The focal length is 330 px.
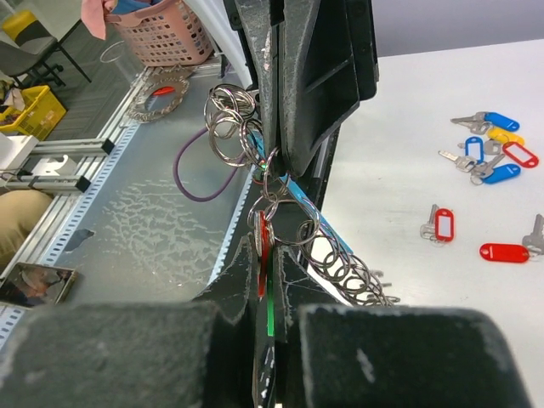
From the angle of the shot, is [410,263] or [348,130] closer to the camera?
[410,263]

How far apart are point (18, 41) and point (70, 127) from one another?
1.630 meters

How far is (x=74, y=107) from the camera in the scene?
271.6 centimetres

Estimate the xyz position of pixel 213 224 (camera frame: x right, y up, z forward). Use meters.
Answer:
(-0.095, -0.032, 0.543)

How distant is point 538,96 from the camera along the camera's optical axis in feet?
1.592

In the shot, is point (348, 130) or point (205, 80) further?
point (205, 80)

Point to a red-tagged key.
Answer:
[264, 230]

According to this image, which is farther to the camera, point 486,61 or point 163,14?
point 163,14

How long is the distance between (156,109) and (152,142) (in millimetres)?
109

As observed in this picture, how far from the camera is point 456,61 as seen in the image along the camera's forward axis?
1.891ft

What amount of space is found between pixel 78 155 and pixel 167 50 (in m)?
0.337

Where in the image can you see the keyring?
(320, 223)

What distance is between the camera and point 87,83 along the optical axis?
2.883 meters

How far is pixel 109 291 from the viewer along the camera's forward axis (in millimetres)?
534

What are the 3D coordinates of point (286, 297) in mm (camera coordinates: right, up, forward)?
(4, -23, 81)

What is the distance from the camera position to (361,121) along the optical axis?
56.9 cm

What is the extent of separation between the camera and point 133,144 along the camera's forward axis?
744 millimetres

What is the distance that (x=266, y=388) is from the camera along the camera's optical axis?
4.42 inches

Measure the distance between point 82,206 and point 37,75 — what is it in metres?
3.099
